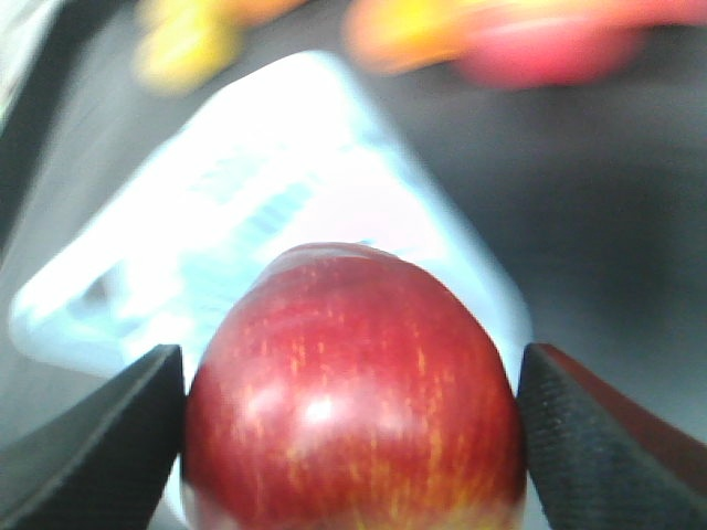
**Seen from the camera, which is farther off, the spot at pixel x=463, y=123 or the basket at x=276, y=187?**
spot at pixel x=463, y=123

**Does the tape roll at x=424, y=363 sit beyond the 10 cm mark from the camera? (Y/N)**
no tape roll in this image

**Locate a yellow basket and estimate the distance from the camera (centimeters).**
not in frame

